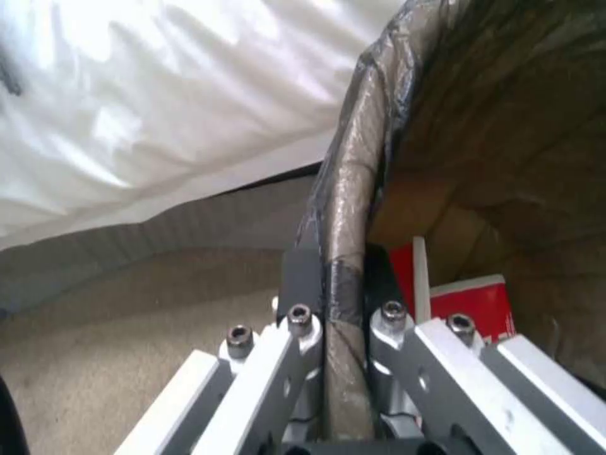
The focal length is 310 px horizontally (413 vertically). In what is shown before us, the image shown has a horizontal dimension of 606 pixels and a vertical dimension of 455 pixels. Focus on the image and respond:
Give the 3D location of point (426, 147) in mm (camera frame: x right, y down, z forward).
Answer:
(78, -39, 192)

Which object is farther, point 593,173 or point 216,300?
point 216,300

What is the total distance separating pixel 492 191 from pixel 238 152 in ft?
0.889

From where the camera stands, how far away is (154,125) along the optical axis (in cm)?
35.9

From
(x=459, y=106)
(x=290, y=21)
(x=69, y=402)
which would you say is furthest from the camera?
(x=69, y=402)

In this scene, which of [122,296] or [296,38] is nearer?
[296,38]

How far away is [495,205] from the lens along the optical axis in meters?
0.232

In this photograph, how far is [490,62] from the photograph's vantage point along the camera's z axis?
0.157m

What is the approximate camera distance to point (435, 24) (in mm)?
125

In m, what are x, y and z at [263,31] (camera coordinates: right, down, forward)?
(-0.041, -0.155, 0.319)

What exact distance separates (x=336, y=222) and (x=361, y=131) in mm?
29

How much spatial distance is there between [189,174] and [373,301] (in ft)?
1.103

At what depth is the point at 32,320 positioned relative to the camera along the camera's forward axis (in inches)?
27.97

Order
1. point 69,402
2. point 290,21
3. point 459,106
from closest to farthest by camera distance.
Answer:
1. point 459,106
2. point 290,21
3. point 69,402

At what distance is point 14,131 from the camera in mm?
347

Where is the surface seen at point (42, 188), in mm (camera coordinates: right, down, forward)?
(-332, -40, 387)

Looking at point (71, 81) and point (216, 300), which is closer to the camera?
point (71, 81)

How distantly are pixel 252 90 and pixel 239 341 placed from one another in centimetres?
28.4

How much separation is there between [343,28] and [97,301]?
727mm

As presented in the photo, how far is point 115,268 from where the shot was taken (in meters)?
0.752

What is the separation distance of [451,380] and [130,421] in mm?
678

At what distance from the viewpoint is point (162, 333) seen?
671 mm

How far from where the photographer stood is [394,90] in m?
0.120
